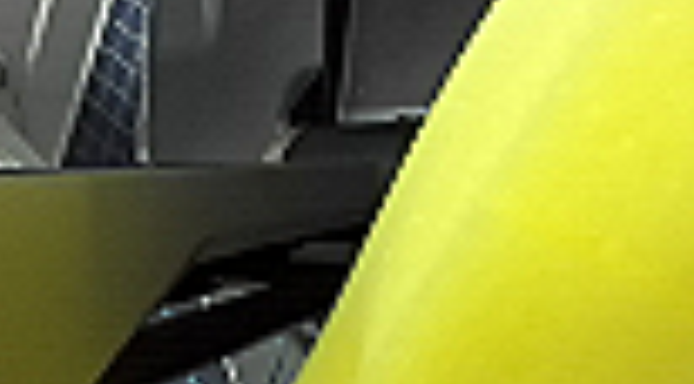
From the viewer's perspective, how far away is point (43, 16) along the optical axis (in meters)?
1.086

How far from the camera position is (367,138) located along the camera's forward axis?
1.362 feet

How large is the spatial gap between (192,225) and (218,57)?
0.437 metres

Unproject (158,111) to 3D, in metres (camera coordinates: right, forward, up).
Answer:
(-0.198, 0.638, 0.084)

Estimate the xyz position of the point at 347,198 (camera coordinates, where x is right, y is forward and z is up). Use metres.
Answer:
(0.000, 0.256, -0.003)

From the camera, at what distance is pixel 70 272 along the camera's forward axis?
15.5 centimetres

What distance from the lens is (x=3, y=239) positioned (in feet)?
0.466

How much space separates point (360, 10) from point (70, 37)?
0.800 m

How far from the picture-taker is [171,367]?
0.664 feet

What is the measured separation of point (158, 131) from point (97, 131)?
1.982 feet

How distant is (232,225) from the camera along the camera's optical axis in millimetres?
203

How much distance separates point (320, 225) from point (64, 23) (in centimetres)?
105.9

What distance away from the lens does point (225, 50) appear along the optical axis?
0.591m

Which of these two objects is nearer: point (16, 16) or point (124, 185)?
point (124, 185)

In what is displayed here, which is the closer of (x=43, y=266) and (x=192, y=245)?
(x=43, y=266)

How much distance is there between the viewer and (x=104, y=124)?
1157 millimetres

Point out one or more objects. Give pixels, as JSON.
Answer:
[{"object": "small bright yellow sponge block", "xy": [656, 212]}]

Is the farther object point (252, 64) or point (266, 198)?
point (252, 64)
